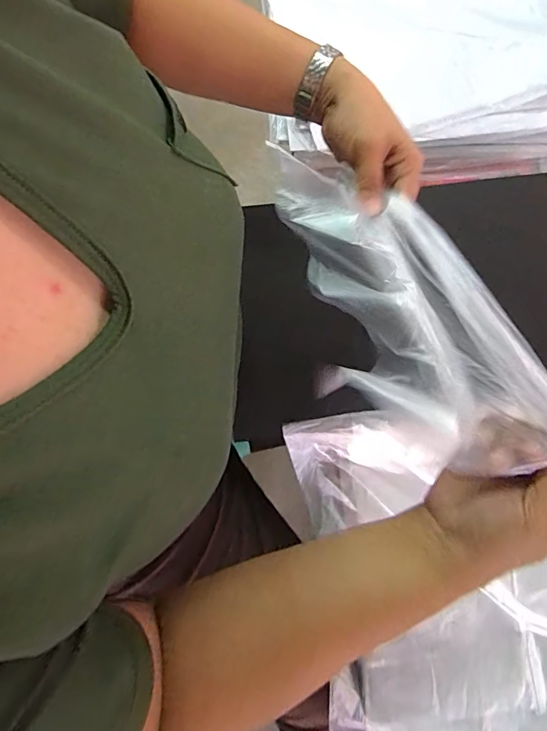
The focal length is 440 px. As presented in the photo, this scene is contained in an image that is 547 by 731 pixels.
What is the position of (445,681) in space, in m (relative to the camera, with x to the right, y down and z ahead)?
(0.174, 0.299, 0.478)

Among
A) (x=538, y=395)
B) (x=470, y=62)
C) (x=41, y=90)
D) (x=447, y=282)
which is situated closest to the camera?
(x=41, y=90)

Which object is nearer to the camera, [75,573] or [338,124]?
[75,573]

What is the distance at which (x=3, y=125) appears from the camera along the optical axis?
0.592 feet

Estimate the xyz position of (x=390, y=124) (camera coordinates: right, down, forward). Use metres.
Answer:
(0.095, -0.194, 0.319)

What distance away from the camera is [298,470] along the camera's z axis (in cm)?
51.0

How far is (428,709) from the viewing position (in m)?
0.48

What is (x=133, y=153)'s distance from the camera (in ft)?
0.74

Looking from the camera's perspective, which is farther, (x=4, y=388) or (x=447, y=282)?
(x=447, y=282)

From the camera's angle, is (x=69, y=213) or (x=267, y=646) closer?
(x=69, y=213)

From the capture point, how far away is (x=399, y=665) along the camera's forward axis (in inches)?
18.98

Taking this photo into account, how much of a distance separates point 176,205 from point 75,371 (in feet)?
0.34

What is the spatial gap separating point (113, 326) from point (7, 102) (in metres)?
0.10

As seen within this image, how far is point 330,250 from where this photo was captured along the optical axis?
32.0cm

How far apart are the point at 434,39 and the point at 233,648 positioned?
62.0 cm

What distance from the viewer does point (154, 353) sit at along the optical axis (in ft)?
0.80

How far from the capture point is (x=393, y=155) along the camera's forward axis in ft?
1.06

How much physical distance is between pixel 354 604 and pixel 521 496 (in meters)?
0.13

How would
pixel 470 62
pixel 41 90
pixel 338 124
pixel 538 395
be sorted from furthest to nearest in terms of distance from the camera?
pixel 470 62
pixel 338 124
pixel 538 395
pixel 41 90

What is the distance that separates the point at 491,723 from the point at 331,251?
1.579 feet

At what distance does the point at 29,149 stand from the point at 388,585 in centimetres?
31.8

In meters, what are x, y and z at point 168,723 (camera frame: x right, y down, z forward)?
(-0.059, 0.213, 0.329)

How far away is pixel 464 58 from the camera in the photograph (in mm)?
449
